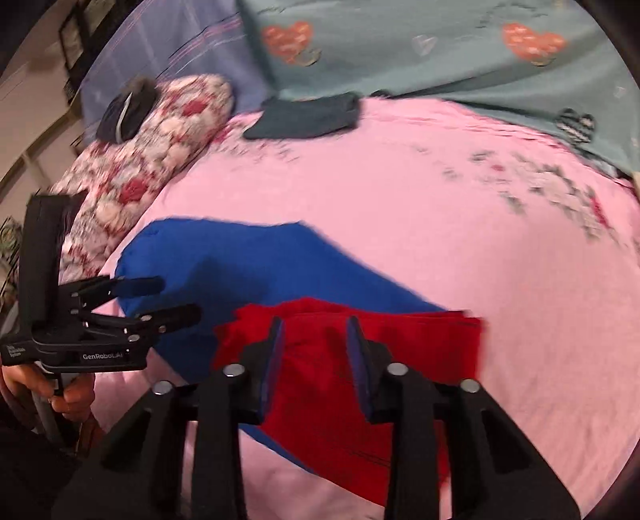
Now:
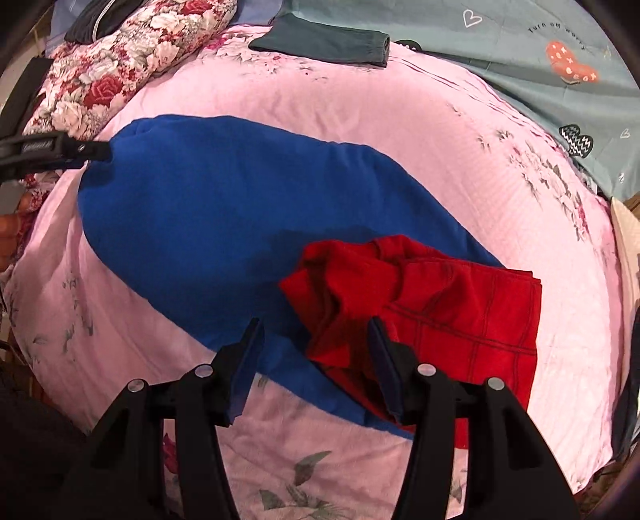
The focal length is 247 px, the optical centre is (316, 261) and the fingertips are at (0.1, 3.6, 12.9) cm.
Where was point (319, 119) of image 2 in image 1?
[284, 201]
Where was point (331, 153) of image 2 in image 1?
[270, 236]
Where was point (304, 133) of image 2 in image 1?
[260, 221]
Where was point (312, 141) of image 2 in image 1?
[257, 228]
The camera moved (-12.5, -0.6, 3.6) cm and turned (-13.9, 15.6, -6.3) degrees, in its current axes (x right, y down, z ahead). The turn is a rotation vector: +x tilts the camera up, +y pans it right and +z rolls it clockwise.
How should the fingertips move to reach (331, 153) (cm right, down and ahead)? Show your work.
Match in image 1: (270, 236)
Lens distortion: small
Without the rotation = (270, 236) rotated by (13.9, -15.6, 6.3) degrees = (196, 157)
Disparity in x = 196 − 331 = -135 px
Pixels from centre = 196 − 316 = -120 px
Depth = (focal length × move right − pixels from centre × move ahead) ÷ disparity = (247 × (-12.5) − (-120) × 3.6) ÷ (-135) = (-3087.5 − (-432)) ÷ (-135) = -2655.5 ÷ (-135) = 19.7 cm
Right of the camera ≈ 1.3 cm
Down from the camera ≈ -9.3 cm
Offset = (right, down, depth) − fingertips = (1.3, -9.3, 19.7) − (0.1, 3.6, 12.9) = (1.2, -12.9, 6.8) cm
Between the fingers? no
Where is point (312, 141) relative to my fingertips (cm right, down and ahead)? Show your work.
Match in image 1: (257, 228)
Lens distortion: small
Without the rotation = (257, 228) rotated by (13.9, -15.6, 6.3) degrees = (180, 144)
Disparity in x = 180 − 312 = -132 px
Pixels from centre = 180 − 316 = -136 px
Depth = (focal length × move right − pixels from centre × move ahead) ÷ disparity = (247 × (-12.5) − (-136) × 3.6) ÷ (-132) = (-3087.5 − (-489.6)) ÷ (-132) = -2597.9 ÷ (-132) = 19.7 cm
Right of the camera ≈ -0.4 cm
Down from the camera ≈ -10.5 cm
Offset = (right, down, depth) − fingertips = (-0.4, -10.5, 19.7) − (0.1, 3.6, 12.9) = (-0.5, -14.1, 6.8) cm
Between the fingers? no
